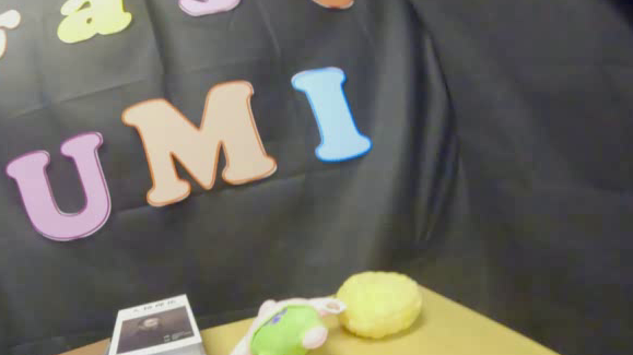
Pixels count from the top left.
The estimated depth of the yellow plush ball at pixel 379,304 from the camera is 0.651 m.
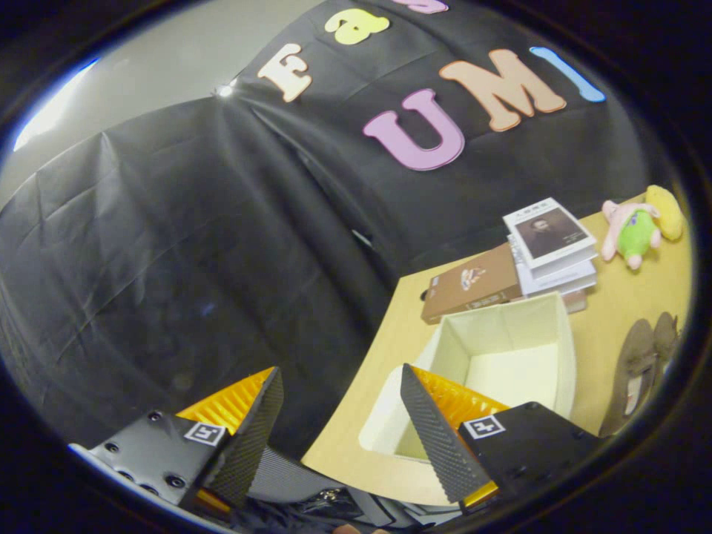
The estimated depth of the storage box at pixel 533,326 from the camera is 0.310 m.
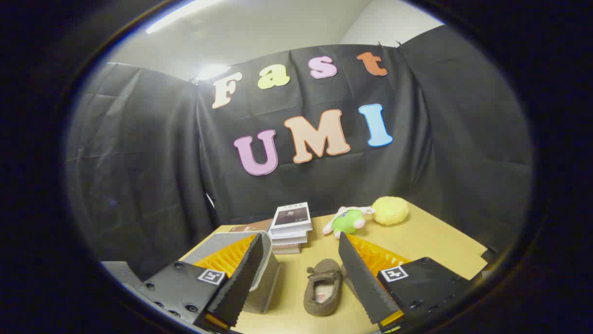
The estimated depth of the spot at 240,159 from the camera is 1.128 m.
